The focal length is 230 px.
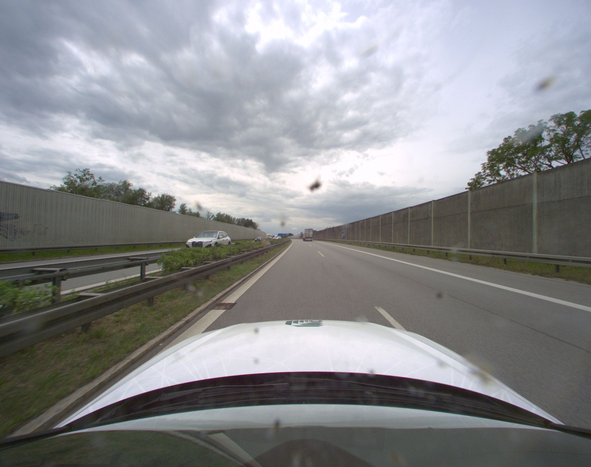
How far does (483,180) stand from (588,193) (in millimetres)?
27464

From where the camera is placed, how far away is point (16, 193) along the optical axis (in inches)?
561

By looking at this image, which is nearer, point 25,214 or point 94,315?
point 94,315

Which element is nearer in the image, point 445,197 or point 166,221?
point 445,197

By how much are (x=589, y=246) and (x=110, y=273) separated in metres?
14.8

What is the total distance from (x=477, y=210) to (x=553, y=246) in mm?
4612

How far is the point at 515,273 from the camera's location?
8.04 metres

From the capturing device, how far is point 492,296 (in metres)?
5.21

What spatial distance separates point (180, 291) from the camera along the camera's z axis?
5599 mm

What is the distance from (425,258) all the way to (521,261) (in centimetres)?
438

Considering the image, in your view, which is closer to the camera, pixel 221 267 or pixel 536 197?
pixel 221 267

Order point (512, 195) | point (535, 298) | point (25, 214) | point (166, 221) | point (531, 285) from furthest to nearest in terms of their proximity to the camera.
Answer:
point (166, 221) > point (25, 214) > point (512, 195) > point (531, 285) > point (535, 298)

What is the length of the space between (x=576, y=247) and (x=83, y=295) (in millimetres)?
14761

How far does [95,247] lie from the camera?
17345 mm

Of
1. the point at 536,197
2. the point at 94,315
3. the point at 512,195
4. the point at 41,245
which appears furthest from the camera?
the point at 41,245

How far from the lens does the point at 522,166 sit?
2654 cm

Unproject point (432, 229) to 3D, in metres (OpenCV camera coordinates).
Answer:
(11.16, -0.33, 18.07)

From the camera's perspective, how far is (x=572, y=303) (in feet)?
15.1

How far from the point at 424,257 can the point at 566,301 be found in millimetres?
10101

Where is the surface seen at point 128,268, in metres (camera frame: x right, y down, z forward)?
(-4.26, 0.88, 5.91)

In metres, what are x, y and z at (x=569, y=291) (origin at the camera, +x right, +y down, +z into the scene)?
(6.91, 1.43, 5.51)

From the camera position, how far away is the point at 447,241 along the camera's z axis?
639 inches

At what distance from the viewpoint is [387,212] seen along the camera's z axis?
27.7m
